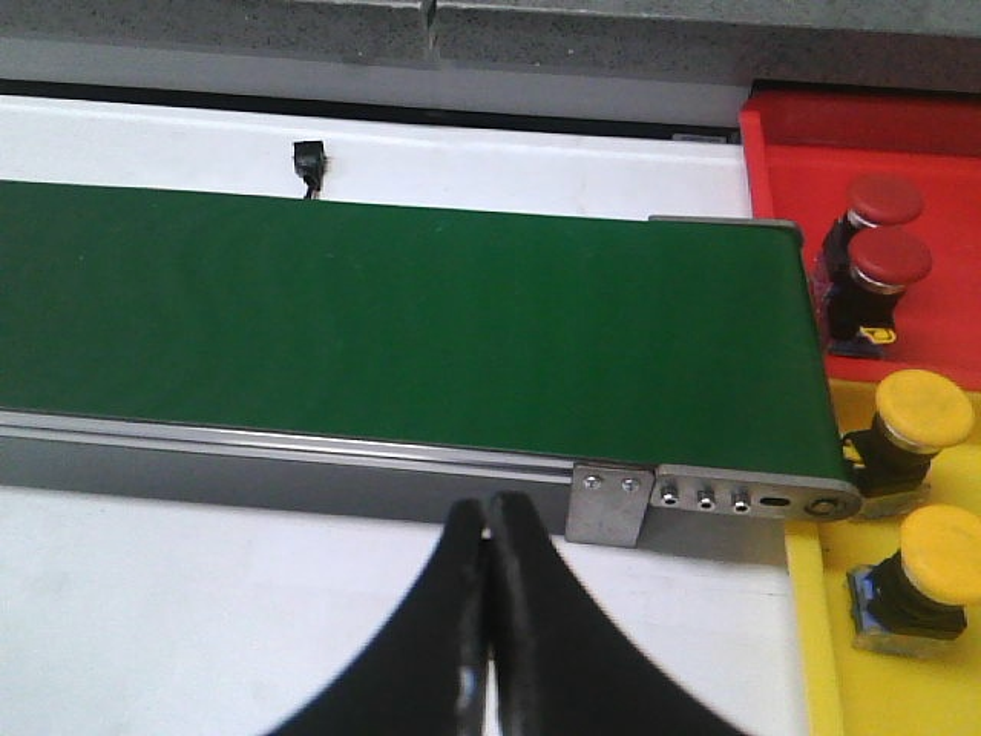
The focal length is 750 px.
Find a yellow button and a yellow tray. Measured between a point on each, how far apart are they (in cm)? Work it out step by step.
Yellow button: at (938, 535), depth ≈ 27.6 cm
Yellow tray: at (863, 693), depth ≈ 31.1 cm
Gap in the image plane ≈ 7.4 cm
Depth gap = 31.1 - 27.6 = 3.5 cm
Straight-line distance = √(gap in the image plane² + depth gap²) = √(7.4² + 3.5²) = 8.2 cm
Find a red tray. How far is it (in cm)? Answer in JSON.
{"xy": [808, 141], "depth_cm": 53.9}
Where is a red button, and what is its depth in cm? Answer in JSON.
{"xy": [880, 198], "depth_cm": 39.3}
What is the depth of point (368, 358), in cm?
34.2
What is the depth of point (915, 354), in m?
0.423
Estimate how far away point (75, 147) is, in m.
0.560
